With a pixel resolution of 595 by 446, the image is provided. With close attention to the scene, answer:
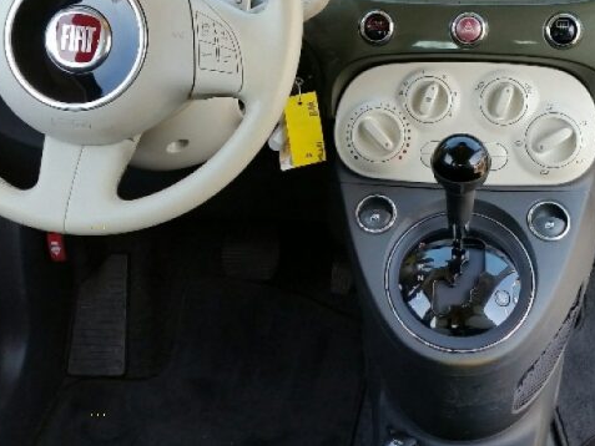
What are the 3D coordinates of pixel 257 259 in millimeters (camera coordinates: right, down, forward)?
(-92, 85, 2343)

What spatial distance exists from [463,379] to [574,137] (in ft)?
1.38

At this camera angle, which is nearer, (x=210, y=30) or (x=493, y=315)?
(x=210, y=30)

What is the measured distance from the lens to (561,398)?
2.18 metres

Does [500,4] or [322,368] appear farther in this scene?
[322,368]

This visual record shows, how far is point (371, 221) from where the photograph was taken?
166cm

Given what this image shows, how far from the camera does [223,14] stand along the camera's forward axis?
1211 mm

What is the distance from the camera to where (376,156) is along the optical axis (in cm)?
162

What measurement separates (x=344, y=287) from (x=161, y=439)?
1.76 feet

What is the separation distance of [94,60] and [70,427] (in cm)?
127

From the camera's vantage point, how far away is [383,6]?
5.14ft

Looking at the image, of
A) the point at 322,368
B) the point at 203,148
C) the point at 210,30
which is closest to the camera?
the point at 210,30

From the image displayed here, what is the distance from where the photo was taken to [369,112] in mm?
1607

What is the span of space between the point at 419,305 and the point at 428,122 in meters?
0.29

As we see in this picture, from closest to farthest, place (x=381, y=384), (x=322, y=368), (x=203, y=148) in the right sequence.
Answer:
(x=203, y=148) < (x=381, y=384) < (x=322, y=368)

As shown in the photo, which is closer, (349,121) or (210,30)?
(210,30)

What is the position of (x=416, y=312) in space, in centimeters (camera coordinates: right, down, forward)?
(19, 14, 159)

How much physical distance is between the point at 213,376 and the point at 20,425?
0.43m

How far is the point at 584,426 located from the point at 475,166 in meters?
1.04

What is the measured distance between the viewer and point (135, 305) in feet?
7.75

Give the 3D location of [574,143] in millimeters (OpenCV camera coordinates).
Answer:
(441, -126, 1573)

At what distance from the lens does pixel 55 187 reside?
1244mm

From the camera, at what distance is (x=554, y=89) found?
1.58 meters
